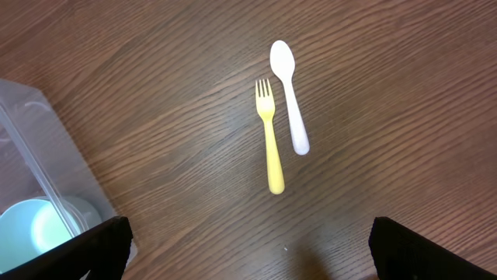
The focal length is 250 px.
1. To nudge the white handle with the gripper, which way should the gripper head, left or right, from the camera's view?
right
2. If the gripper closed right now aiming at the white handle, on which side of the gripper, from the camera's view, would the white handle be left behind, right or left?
right
